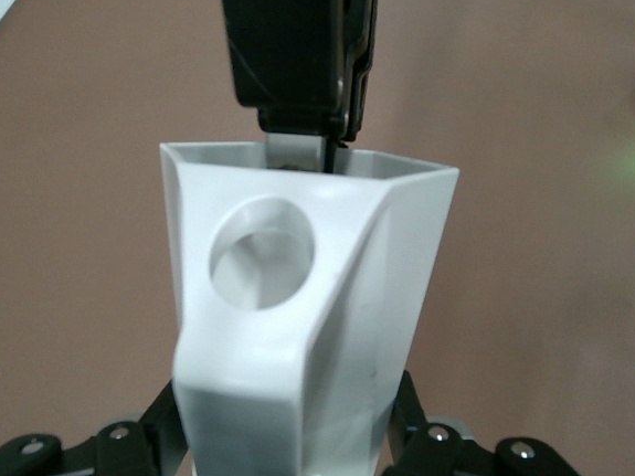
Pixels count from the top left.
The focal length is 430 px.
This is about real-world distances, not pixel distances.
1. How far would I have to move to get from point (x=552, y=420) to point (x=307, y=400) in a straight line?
~20.8 inches
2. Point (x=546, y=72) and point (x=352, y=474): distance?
~27.7 inches
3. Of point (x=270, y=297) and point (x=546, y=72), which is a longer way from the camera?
point (x=546, y=72)
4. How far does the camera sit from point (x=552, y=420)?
~20.6 inches
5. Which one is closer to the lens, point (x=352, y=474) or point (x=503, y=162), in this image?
point (x=352, y=474)
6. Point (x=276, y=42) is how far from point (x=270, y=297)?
~2.9 inches
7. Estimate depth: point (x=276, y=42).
~4.9 inches
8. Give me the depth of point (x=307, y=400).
~4.8 inches
